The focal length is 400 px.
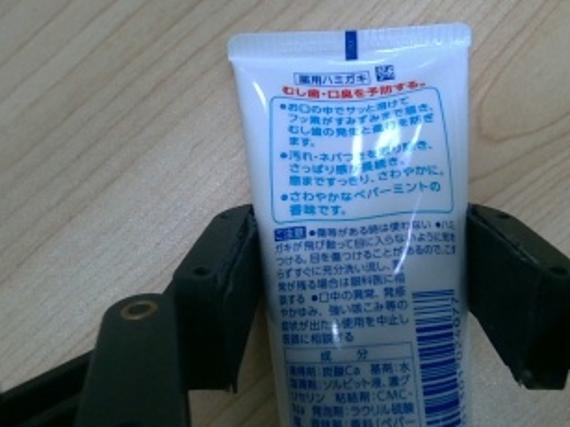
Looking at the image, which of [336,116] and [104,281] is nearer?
[336,116]

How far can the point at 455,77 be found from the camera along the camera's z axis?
0.267 ft

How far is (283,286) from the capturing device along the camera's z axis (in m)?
0.08

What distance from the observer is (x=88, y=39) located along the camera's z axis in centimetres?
11.3

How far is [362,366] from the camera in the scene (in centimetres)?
7.7

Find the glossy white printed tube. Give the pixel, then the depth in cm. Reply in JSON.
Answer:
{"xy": [361, 175], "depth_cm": 8.0}

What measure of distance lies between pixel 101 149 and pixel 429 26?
89 mm

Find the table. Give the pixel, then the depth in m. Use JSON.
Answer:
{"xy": [64, 129], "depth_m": 0.114}

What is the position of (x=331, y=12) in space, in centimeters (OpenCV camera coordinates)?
(1.3, -5.5, 10.8)

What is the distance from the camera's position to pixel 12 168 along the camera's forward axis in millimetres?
115

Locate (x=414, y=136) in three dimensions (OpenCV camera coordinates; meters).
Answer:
(0.027, -0.016, 0.080)

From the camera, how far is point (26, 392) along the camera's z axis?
6.4 centimetres

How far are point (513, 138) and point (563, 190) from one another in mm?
20

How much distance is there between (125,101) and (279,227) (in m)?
0.06

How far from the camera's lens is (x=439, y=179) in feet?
0.26

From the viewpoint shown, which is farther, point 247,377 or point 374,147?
point 247,377

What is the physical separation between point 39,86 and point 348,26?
0.279 feet

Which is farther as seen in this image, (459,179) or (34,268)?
(34,268)

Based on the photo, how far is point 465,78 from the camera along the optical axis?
82 millimetres
